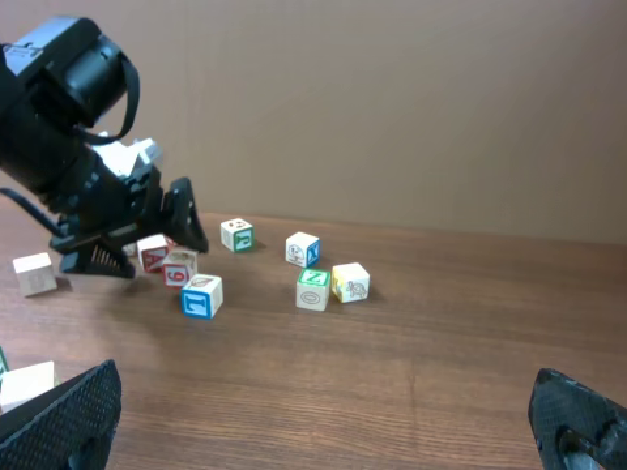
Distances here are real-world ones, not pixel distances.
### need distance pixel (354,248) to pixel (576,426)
19.3 in.

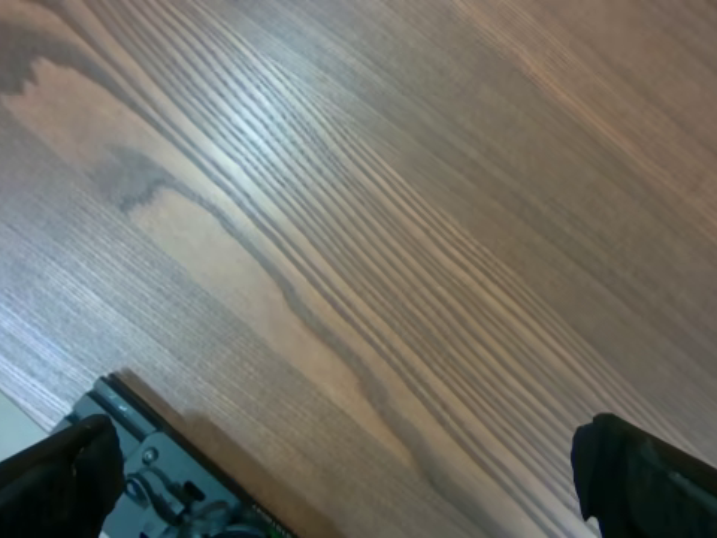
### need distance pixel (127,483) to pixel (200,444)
1.9 in.

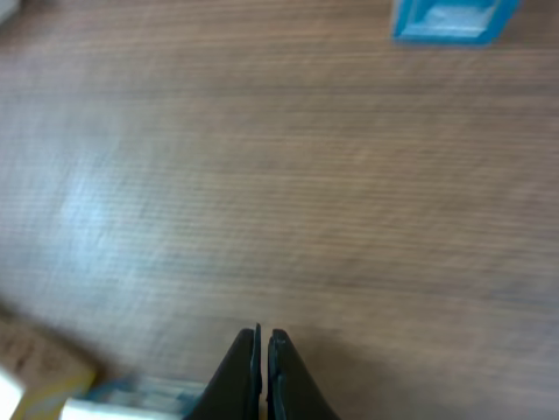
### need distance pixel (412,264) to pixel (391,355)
1.0 in.

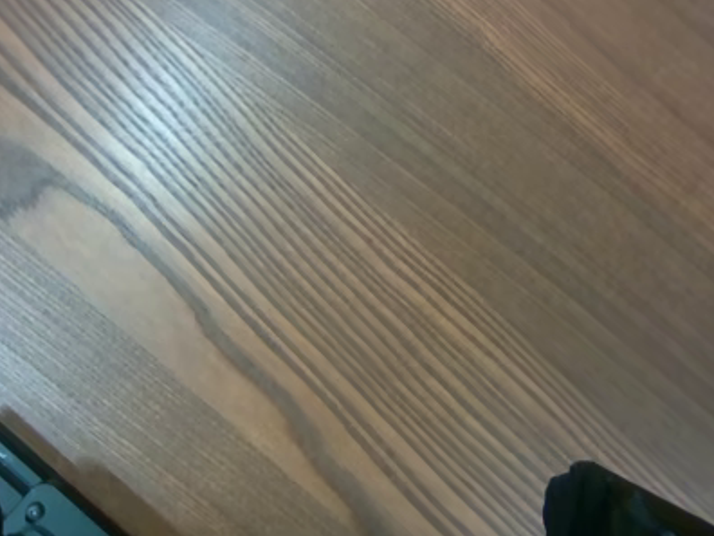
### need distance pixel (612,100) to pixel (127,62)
11.8 in.

